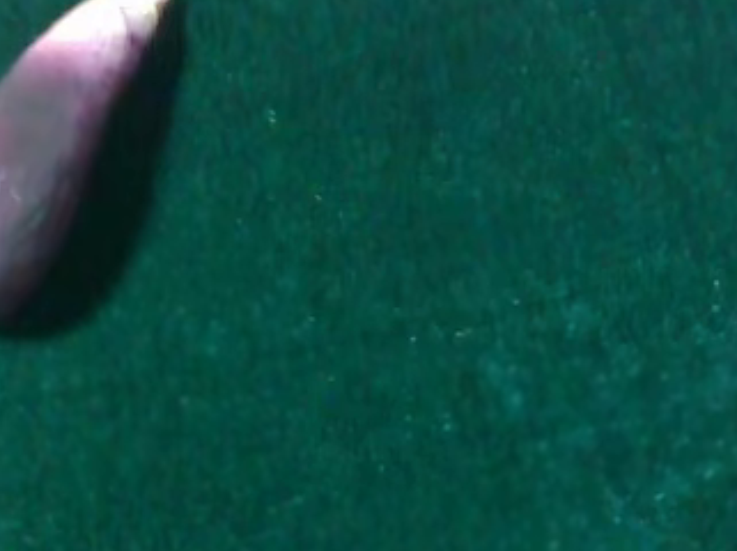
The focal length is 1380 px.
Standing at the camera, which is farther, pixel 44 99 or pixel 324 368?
pixel 44 99

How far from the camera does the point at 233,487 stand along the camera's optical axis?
17.12 inches

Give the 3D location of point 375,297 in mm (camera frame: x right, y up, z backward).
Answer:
(2, -7, -475)

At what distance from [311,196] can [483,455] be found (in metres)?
0.13

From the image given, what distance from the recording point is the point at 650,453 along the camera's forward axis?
427mm

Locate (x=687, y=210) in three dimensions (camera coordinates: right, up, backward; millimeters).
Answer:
(113, 23, -485)

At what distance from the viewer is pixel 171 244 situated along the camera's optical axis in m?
0.50

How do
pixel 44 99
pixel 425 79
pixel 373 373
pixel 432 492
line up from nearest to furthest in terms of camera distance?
pixel 432 492 → pixel 373 373 → pixel 44 99 → pixel 425 79

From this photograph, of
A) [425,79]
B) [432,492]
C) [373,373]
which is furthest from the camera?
[425,79]

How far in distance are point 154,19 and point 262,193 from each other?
0.309 ft

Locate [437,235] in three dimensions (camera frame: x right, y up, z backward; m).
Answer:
(0.024, 0.014, -0.489)

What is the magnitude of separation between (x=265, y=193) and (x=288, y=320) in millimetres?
58

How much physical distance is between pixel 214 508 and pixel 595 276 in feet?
0.49

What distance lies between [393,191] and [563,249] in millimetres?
67

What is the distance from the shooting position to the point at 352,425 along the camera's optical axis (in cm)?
44.4

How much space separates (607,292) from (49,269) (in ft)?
0.62

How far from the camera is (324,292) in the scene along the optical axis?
478 millimetres

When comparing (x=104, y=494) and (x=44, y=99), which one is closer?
(x=104, y=494)

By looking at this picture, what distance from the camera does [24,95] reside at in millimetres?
494

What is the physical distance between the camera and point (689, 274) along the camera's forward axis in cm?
46.8

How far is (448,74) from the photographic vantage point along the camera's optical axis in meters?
0.54

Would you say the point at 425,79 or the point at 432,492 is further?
the point at 425,79

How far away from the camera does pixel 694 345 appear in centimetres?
45.0
